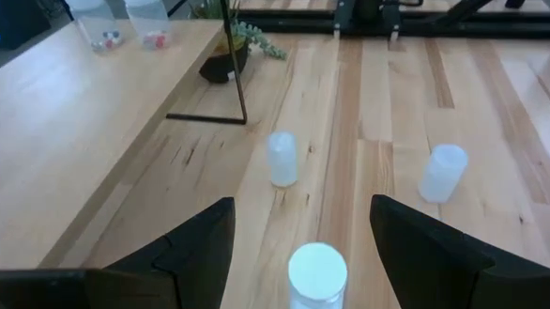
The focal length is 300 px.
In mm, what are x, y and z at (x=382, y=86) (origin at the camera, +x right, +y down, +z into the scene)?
(170, -107, 483)

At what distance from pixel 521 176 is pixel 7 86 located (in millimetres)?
535

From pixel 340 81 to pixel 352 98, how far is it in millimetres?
48

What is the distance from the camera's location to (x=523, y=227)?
0.301 meters

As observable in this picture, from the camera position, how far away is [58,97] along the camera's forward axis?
0.832ft

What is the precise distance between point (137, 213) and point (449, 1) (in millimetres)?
774

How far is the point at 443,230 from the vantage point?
7.6 centimetres

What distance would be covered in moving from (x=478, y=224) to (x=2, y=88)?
1.548 ft

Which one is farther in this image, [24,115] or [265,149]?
[265,149]

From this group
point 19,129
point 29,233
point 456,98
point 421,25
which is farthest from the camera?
point 421,25

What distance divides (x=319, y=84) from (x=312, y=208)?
9.60 inches

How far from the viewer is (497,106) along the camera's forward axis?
0.432 metres

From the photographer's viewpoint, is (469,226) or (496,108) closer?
(469,226)

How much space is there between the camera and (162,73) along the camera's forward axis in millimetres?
268

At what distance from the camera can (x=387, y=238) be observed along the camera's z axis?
0.092m

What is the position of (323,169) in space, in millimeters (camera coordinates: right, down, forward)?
(59, 18, 373)

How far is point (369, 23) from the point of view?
0.584 meters

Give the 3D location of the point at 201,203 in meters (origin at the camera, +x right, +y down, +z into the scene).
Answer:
(-0.085, 0.057, 0.351)

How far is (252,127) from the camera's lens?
0.438 m

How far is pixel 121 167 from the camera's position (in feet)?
0.656

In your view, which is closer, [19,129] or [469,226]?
[19,129]

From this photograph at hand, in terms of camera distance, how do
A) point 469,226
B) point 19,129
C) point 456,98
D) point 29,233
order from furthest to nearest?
point 456,98
point 469,226
point 19,129
point 29,233

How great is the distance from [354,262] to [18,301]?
289 mm
